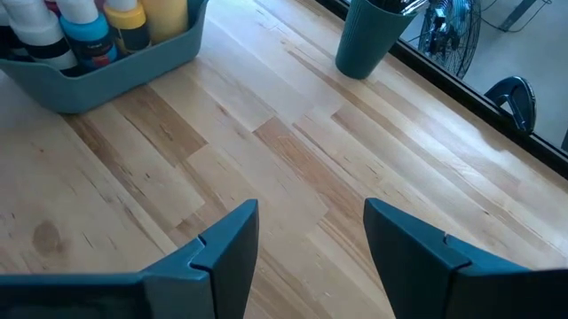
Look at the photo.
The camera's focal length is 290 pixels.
[INFO] in-plane offset from the gripper axis to the blue bottle: Left by 18.6 cm / up by 8.1 cm.
[INFO] the blue bottle ahead of fingertips along the approach axis: 17.1 cm.
